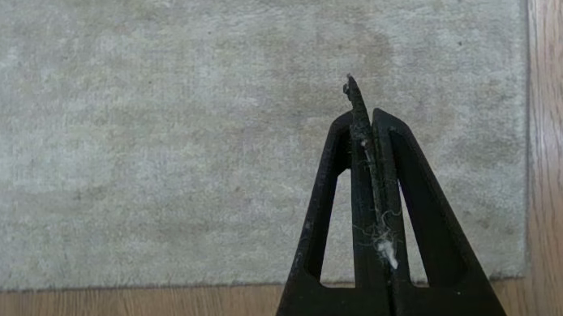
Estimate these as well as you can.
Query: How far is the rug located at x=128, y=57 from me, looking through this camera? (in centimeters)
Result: Roughly 63.6 cm.
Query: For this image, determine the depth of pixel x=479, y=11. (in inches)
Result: Roughly 23.3 in.
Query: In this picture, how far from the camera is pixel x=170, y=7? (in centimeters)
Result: Roughly 63.1 cm.
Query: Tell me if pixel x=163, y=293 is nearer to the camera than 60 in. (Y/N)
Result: Y.
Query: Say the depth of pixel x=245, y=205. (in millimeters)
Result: Roughly 623 mm.
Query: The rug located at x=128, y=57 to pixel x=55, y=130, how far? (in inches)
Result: Roughly 4.9 in.
